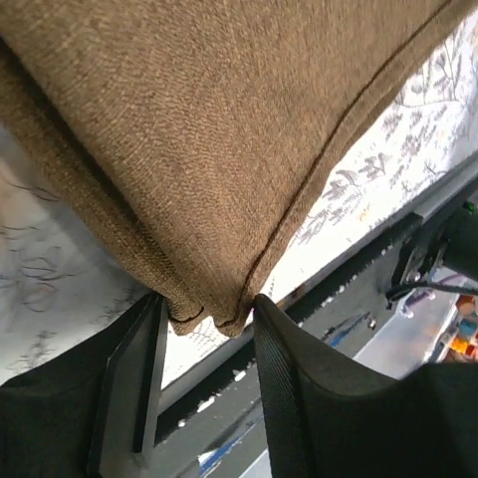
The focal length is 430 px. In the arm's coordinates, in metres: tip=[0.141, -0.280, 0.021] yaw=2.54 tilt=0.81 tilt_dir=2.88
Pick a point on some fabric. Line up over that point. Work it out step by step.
Fabric: pixel (186, 109)
Going straight down, the gripper lands at: (202, 295)
Gap right in the image ≈ 0.001 m
Gap up in the image ≈ 0.064 m
Image right, in the arm's axes = (cos(yaw), sin(yaw)) = (cos(2.54), sin(2.54)) = (-0.824, 0.566)
Image up, in the arm's axes = (-sin(yaw), cos(yaw)) = (-0.566, -0.824)
Move = gap right × image right + gap up × image up = 0.001 × (-0.824, 0.566) + 0.064 × (-0.566, -0.824) = (-0.037, -0.052) m
Target = tip + move = (0.141, -0.280) + (-0.037, -0.052) = (0.104, -0.332) m
Length of the move = √((-0.037)² + (-0.052)²) = 0.064 m
Lined up before the move (within 0.02 m)? 0.064 ≥ 0.02, so no
